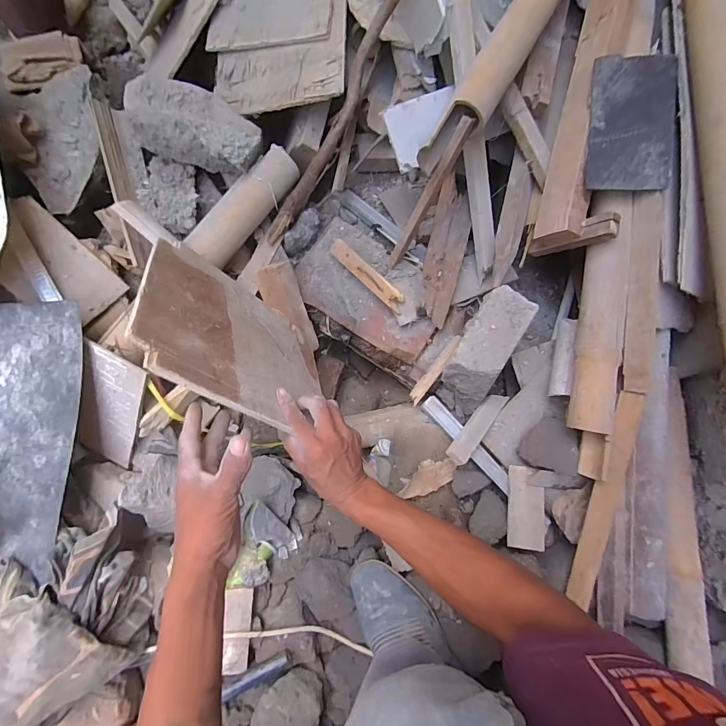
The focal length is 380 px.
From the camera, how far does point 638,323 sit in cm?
54.7

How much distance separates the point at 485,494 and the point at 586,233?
452mm

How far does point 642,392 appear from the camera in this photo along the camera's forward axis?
0.552m

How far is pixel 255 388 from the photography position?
1.432ft

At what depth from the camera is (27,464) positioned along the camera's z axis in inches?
21.15

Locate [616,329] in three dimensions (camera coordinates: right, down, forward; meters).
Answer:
(0.375, -0.050, 0.559)

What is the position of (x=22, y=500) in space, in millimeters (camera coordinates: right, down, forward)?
(-474, 192, 525)

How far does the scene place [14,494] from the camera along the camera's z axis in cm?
52.7

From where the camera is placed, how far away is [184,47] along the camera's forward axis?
69.0 centimetres

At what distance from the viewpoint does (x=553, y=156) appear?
2.008 feet

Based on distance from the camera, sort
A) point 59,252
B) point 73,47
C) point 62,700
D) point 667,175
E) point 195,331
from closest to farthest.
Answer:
point 195,331 < point 62,700 < point 667,175 < point 59,252 < point 73,47

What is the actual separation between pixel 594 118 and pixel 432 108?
247mm

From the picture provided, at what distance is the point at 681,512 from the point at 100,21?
1454 millimetres

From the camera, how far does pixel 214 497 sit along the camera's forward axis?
0.331m

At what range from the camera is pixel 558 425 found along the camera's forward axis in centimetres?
63.2

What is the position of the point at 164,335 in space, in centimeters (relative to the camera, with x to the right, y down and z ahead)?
(-19.3, -2.6, 36.7)

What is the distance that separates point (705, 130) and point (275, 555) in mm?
880

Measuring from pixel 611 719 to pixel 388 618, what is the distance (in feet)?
1.185

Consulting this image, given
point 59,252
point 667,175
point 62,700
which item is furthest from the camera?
point 59,252

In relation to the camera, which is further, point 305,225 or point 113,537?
point 305,225

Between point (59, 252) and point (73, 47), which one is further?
point (73, 47)

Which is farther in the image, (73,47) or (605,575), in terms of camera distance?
(73,47)

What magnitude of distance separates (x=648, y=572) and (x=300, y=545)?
0.530 metres
